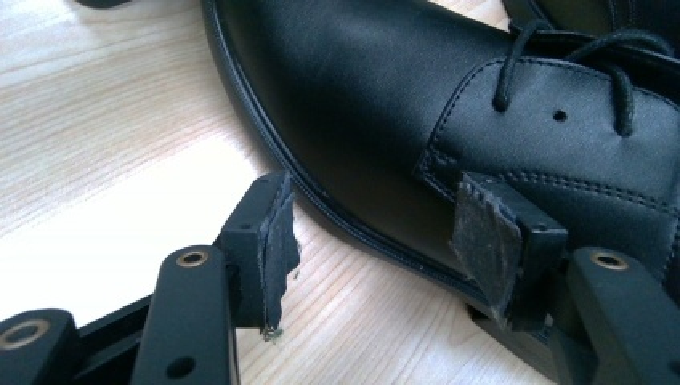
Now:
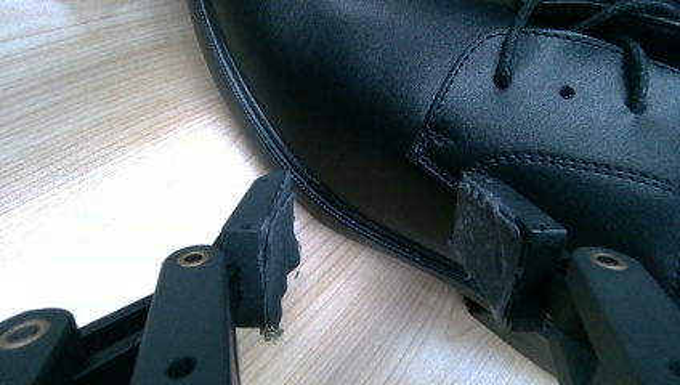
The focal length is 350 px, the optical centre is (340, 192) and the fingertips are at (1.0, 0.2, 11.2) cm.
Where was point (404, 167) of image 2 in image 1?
[410, 183]
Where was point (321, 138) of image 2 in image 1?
[331, 154]
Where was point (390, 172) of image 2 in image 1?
[396, 187]
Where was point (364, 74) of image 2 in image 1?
[372, 96]
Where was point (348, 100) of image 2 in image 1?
[357, 119]
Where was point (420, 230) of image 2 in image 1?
[424, 241]
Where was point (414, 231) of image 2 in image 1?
[419, 242]
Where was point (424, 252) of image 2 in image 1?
[428, 262]
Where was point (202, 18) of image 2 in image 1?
[219, 41]
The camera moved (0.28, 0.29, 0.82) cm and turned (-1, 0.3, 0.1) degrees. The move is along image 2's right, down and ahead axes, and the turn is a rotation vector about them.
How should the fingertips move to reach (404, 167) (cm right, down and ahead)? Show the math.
Same point in image 1: (410, 183)
Lens distortion: small
Without the rotation = (410, 183) rotated by (1, -0.3, -0.1) degrees = (408, 177)
Parallax in y = 177 - 167 = 10 px
Pixels from centre = 177 - 192 = -15 px
Depth = (focal length * move down - pixels from centre * move ahead) / parallax = (350 * 0.29 - (-15) * 0.82) / 10 = (101.5 - (-12.3)) / 10 = 113.8 / 10 = 11.4 cm
Right of the camera = (x - centre x) * depth / focal length = (404 - 340) * 11.4 / 350 = 2.1 cm
Down from the camera = (y - centre y) * depth / focal length = (167 - 192) * 11.4 / 350 = -0.8 cm
From the fingertips = (right, down, depth) - fingertips = (2.1, -0.8, 11.4) - (1.0, 0.2, 11.2) = (1.1, -1.0, 0.2) cm
Would closing now pinch that exact spot? maybe
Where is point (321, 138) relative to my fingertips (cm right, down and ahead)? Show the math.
Same point in image 1: (331, 154)
Lens distortion: small
Without the rotation = (331, 154) rotated by (1, -0.3, -0.1) degrees = (329, 148)
Parallax in y = 148 - 138 = 10 px
Pixels from centre = 148 - 192 = -44 px
Depth = (focal length * move down - pixels from centre * move ahead) / parallax = (350 * 0.29 - (-44) * 0.82) / 10 = (101.5 - (-36.08)) / 10 = 137.58 / 10 = 13.8 cm
Right of the camera = (x - centre x) * depth / focal length = (321 - 340) * 13.8 / 350 = -0.7 cm
Down from the camera = (y - centre y) * depth / focal length = (138 - 192) * 13.8 / 350 = -2.1 cm
From the fingertips = (right, down, depth) - fingertips = (-0.7, -2.1, 13.8) - (1.0, 0.2, 11.2) = (-1.7, -2.3, 2.6) cm
Would closing now pinch that exact spot? no
